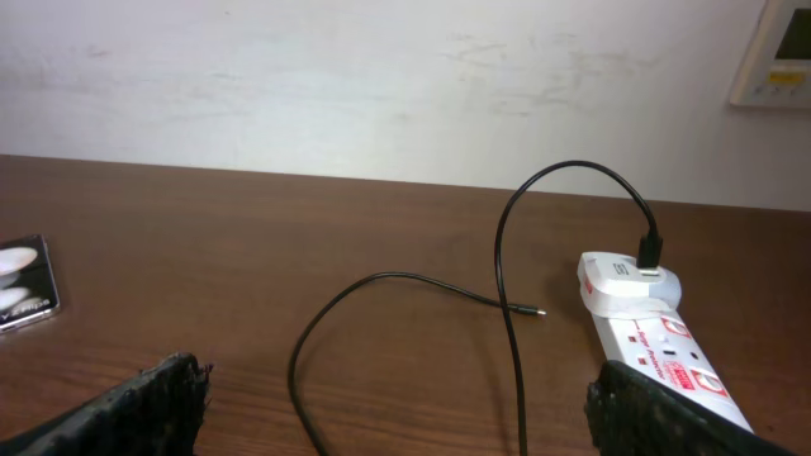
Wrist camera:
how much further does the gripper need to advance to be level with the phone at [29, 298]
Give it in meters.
About 0.235 m
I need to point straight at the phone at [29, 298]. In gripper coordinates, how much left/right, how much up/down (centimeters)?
33.9 cm left / 14.1 cm down
